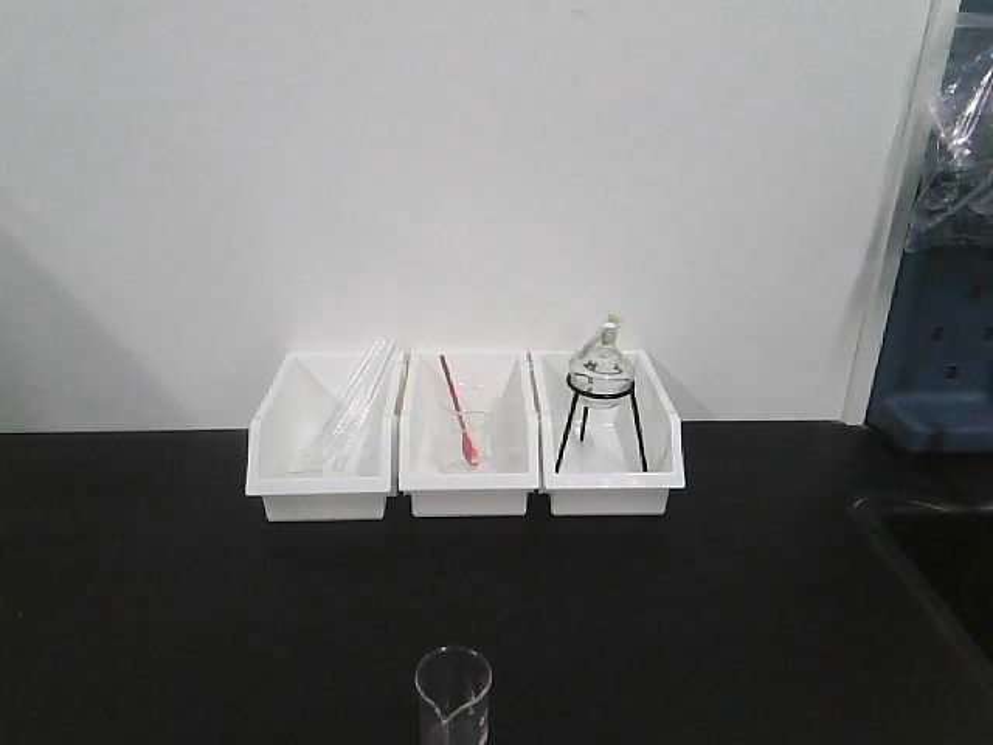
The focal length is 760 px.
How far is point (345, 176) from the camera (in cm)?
91.5
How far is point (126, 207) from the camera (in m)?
0.926
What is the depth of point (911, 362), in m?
1.012
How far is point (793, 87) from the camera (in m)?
0.898
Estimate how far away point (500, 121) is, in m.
0.898
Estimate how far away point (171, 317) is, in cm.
99.0
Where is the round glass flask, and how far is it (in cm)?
(602, 373), 91.5 cm
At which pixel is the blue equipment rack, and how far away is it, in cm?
(933, 391), 103.0 cm
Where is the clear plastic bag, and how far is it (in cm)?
(956, 210), 85.6 cm
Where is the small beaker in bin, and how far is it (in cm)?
(450, 453), 97.0 cm
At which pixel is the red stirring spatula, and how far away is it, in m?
(470, 447), 0.959 m
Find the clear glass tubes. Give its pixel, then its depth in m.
(385, 359), 0.989 m
